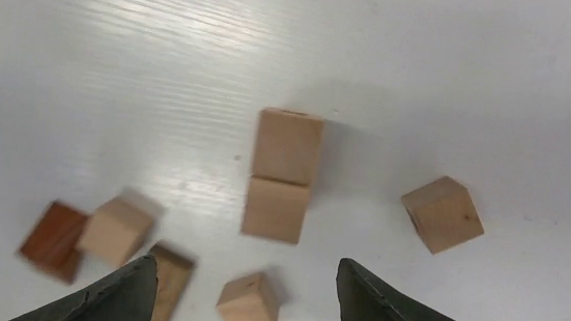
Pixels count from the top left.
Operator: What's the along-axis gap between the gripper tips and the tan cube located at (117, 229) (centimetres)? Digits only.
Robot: 6.8
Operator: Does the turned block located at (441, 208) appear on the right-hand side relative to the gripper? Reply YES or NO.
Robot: YES
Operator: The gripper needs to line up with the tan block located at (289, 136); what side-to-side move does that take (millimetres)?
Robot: right: 18
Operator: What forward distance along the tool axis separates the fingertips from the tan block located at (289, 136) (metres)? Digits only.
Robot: 0.065
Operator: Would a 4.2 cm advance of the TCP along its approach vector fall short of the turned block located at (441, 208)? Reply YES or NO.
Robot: YES
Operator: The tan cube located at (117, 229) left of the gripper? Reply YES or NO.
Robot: YES
